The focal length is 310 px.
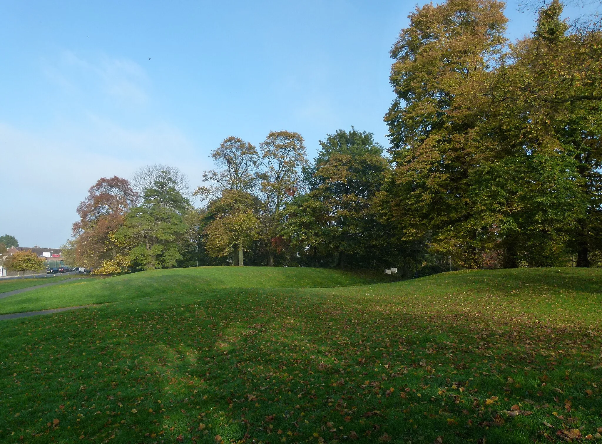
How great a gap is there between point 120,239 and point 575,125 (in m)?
45.0

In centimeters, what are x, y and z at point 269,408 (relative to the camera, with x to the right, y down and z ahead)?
(-55, 326, 548)

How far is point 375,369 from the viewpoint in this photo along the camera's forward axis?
21.8ft

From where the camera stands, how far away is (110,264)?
4050cm

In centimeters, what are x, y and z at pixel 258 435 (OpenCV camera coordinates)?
(-63, 317, 465)

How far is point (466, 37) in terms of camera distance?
68.4 ft

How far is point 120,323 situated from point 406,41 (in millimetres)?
27504

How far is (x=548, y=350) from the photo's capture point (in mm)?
6680

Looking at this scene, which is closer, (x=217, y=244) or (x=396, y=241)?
(x=396, y=241)

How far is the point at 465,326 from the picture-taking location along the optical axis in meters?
9.27

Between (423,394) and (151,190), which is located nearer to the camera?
(423,394)

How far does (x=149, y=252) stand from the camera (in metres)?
41.7

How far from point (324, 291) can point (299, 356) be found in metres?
11.0

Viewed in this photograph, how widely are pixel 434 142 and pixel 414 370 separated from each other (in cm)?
1848

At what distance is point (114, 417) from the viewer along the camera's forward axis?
5734 mm

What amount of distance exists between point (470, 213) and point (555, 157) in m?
5.47

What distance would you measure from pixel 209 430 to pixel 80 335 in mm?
8871

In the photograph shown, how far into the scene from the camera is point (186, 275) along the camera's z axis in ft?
85.0

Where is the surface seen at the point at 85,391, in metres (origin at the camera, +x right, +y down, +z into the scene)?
(-4.78, 3.75, 6.95)

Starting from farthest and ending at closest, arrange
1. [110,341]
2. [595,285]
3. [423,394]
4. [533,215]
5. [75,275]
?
[75,275] → [533,215] → [595,285] → [110,341] → [423,394]

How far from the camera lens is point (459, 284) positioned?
55.3 ft

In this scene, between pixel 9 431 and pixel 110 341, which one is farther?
pixel 110 341

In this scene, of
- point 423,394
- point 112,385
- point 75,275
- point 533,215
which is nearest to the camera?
point 423,394
